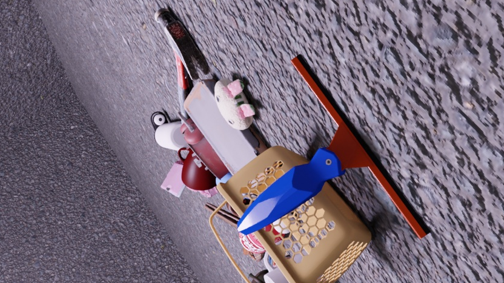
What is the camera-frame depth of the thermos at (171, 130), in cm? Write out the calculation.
Edges: (163, 111), (173, 150)
Real size across the view: about 9.9 cm
Size in pixels = sqrt((173 - 163)^2 + (150 - 111)^2) = 40 px
Focal length: about 560 px
Depth = focal length * real size / size in pixels = 560 * 9.9 / 40 = 138.6 cm
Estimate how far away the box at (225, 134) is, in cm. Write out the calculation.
Edges: (194, 85), (251, 160)
Real size across the view: about 16.5 cm
Size in pixels = sqrt((251 - 194)^2 + (160 - 85)^2) = 94 px
Depth = focal length * real size / size in pixels = 560 * 16.5 / 94 = 98.3 cm
